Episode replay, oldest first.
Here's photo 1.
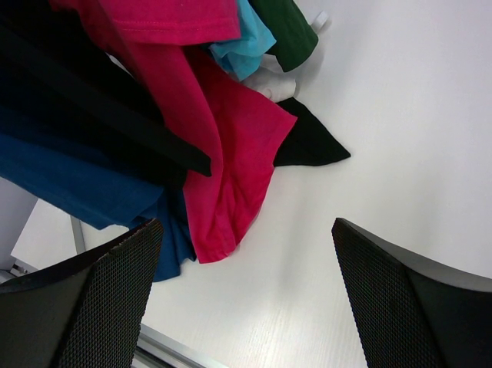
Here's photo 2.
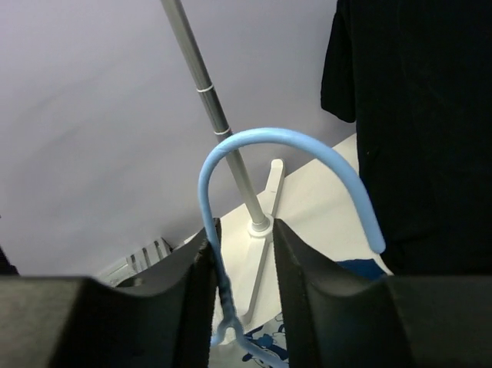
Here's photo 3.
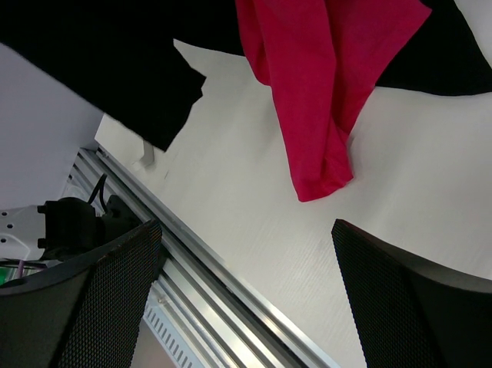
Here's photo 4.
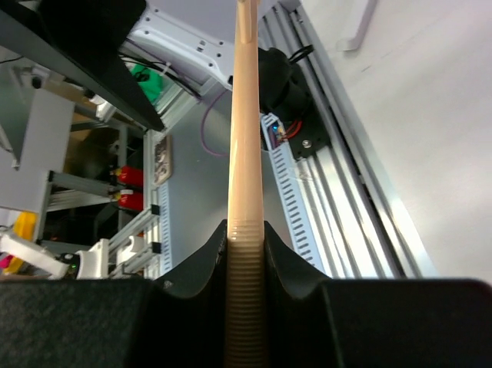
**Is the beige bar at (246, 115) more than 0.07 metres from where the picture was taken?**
yes

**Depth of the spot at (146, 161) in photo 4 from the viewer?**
The spot at (146, 161) in photo 4 sits about 0.93 metres away.

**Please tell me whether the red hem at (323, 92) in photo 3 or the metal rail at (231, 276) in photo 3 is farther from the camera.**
The metal rail lies farther out.

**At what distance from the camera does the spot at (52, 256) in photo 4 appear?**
0.87 metres or so.

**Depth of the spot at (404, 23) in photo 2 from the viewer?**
That's 0.30 metres.

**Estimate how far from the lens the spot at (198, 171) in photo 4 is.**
The camera is 0.72 metres from the spot at (198, 171) in photo 4.

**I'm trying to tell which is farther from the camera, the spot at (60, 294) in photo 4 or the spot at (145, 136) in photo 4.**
The spot at (145, 136) in photo 4 sits farther back.

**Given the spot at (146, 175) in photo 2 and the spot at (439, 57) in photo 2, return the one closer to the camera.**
Should be the spot at (439, 57) in photo 2.

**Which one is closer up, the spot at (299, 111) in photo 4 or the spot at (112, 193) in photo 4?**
That would be the spot at (299, 111) in photo 4.

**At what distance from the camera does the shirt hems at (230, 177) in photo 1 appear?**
Depth: 0.43 metres.

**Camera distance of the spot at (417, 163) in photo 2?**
Looks like 0.35 metres.

